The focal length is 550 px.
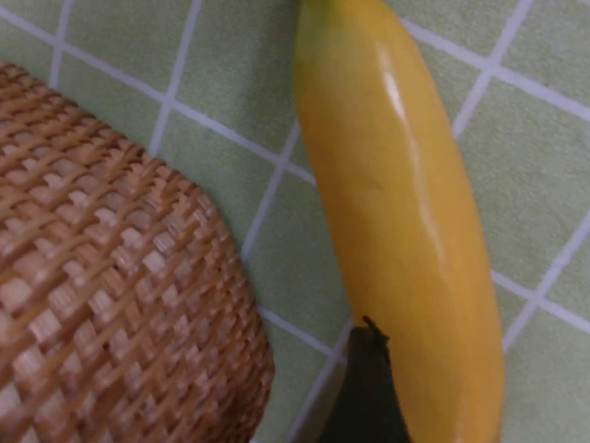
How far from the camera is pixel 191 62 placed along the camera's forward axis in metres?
0.17

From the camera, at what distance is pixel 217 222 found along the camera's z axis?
0.536ft

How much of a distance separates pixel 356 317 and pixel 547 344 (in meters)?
0.06

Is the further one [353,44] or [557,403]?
[557,403]

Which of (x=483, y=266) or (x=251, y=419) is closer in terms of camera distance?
(x=483, y=266)

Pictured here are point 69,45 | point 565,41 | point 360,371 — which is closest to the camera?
point 360,371

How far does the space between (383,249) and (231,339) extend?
0.06m

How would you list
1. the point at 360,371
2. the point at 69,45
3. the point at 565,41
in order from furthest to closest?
1. the point at 69,45
2. the point at 565,41
3. the point at 360,371

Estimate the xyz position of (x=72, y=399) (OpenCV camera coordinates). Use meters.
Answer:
(-0.042, 0.034, 0.106)

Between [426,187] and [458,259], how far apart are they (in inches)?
0.63

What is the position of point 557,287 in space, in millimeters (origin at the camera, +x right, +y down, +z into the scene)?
(68, 17, 144)

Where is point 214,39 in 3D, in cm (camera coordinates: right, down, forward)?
(-2.3, -5.3, 16.1)

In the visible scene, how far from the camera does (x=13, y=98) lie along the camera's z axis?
0.16 meters

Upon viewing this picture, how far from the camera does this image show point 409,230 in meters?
0.11

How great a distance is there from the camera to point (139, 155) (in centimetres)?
16.8

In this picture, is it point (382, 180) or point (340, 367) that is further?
point (340, 367)

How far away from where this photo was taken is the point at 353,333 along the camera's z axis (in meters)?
0.11

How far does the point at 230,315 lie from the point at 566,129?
98mm

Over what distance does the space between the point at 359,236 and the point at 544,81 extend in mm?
63

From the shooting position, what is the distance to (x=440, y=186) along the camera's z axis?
11.1cm

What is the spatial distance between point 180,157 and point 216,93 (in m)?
0.02

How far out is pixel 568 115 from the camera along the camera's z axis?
0.14 m

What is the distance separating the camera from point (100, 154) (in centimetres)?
15.8
